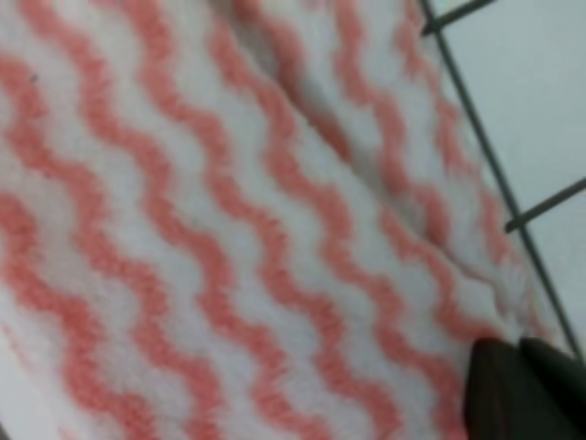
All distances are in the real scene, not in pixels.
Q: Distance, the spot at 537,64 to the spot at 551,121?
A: 1.6 cm
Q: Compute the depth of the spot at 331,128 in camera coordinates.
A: 15.5 cm
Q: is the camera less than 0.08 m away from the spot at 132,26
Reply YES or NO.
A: NO
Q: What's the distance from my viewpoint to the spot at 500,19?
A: 15.2 cm
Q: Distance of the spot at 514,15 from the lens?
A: 15.2 cm
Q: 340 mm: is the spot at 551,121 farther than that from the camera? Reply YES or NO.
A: NO
